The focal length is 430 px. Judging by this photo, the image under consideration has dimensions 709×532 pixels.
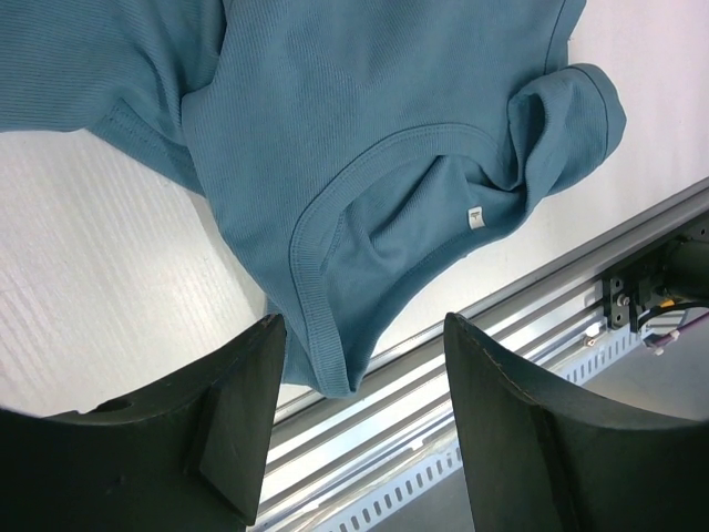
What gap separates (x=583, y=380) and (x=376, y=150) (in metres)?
0.360

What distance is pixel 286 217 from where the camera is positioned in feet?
0.824

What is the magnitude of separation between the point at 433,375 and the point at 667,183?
31.3 cm

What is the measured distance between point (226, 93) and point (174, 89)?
0.023 metres

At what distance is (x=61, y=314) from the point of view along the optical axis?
0.740 ft

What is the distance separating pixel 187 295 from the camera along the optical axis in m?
0.252

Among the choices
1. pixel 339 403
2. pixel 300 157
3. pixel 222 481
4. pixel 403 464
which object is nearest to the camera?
pixel 222 481

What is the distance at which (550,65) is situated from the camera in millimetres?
293

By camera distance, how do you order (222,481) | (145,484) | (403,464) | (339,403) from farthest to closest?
(403,464) > (339,403) > (222,481) > (145,484)

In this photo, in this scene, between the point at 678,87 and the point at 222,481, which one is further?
the point at 678,87

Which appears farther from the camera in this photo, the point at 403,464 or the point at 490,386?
the point at 403,464

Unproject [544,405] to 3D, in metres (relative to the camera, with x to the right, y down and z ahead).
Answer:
(0.031, 0.023, 0.073)

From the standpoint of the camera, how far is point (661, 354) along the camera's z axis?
512 mm

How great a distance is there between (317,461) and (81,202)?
0.239 metres

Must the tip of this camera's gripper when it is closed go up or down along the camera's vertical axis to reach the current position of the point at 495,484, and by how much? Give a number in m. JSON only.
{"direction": "down", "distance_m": 0.026}

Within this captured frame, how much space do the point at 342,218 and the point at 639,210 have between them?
0.327 meters

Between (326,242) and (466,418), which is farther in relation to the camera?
(326,242)

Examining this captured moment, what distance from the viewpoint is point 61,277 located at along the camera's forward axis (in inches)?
8.70

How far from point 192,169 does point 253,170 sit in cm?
3.3

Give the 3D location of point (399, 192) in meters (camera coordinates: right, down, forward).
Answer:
(0.025, -0.048, 0.278)

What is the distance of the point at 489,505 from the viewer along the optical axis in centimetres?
9.4

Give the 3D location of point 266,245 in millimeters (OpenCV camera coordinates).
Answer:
(-54, -12, 249)

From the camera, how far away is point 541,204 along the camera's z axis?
360mm

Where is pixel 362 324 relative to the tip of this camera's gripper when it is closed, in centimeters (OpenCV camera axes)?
(0.1, 2.1, 15.4)

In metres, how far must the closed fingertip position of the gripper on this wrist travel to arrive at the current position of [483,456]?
0.062

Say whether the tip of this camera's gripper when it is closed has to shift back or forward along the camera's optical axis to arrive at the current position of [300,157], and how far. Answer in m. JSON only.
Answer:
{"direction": "forward", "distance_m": 0.085}

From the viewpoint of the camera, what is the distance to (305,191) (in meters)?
0.246
